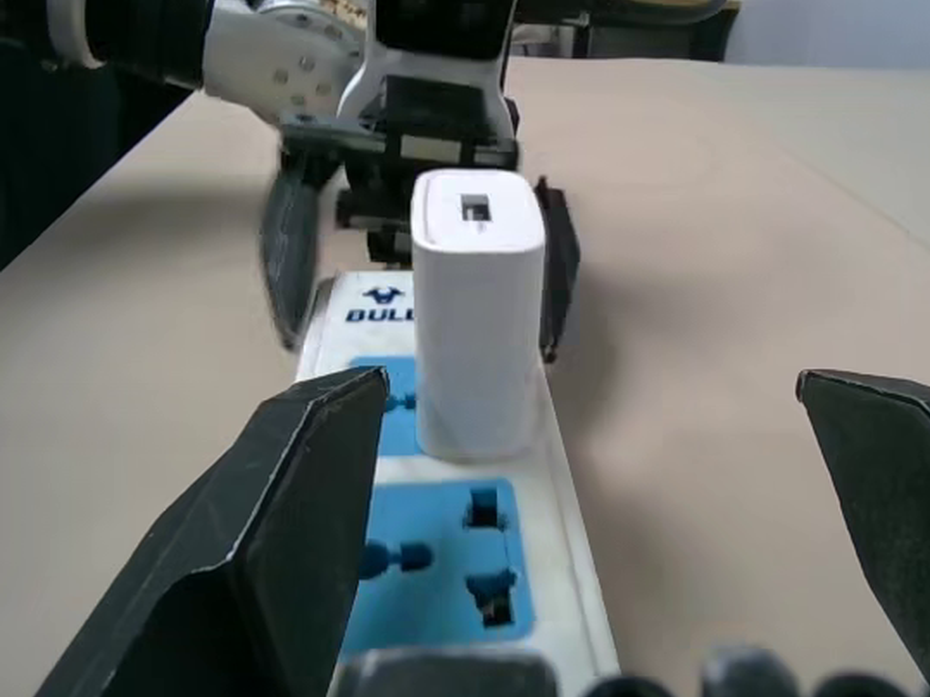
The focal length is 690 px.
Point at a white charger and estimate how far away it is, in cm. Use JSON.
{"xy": [477, 223], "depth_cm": 12.9}
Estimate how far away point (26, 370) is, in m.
0.205
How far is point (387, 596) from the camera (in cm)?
11.4
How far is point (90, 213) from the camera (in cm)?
30.4
